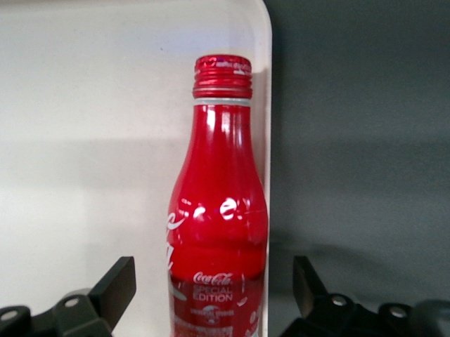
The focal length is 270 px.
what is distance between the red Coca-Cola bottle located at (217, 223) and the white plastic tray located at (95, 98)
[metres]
0.119
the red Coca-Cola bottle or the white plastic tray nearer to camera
red Coca-Cola bottle
